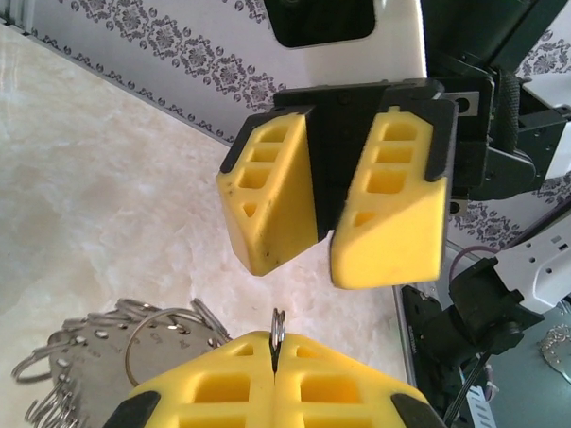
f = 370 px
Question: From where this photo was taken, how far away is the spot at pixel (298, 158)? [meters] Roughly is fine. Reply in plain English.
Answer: From the viewpoint of this photo, the spot at pixel (298, 158) is 0.14 m away.

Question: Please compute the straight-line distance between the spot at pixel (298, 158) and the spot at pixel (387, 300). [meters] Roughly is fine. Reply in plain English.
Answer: As the crow flies, the spot at pixel (298, 158) to the spot at pixel (387, 300) is 0.45 m.

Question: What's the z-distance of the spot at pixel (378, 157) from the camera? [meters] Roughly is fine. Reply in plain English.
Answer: The depth of the spot at pixel (378, 157) is 0.12 m.

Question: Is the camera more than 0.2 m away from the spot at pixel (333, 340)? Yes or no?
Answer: yes

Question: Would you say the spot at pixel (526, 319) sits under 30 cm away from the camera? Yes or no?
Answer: no

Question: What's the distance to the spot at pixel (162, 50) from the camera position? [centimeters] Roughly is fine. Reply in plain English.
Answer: The spot at pixel (162, 50) has a depth from the camera of 62 cm.

